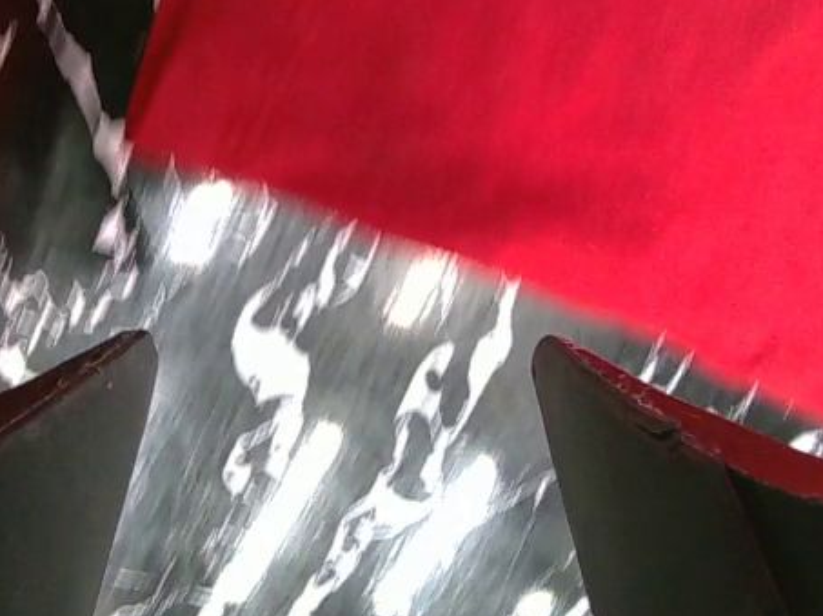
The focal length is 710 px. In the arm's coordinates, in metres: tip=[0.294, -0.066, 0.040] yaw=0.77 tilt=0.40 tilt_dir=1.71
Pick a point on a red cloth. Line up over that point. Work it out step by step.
Red cloth: at (611, 60)
Spot straight below the gripper: (311, 279)
Gap right in the picture ≈ 0.069 m
Gap up in the picture ≈ 0.052 m
Picture right, in the arm's axes = (cos(yaw), sin(yaw)) = (cos(0.77), sin(0.77)) = (0.718, 0.696)
Picture up, in the arm's axes = (-sin(yaw), cos(yaw)) = (-0.696, 0.718)
Move = gap right · picture right + gap up · picture up = 0.069 · (0.718, 0.696) + 0.052 · (-0.696, 0.718) = (0.013, 0.085) m
New position = tip + move = (0.294, -0.066) + (0.013, 0.085) = (0.307, 0.019) m
Distance to move = √(0.013² + 0.085²) = 0.086 m
Lined up before the move (within 0.02 m)? 0.086 ≥ 0.02, so no
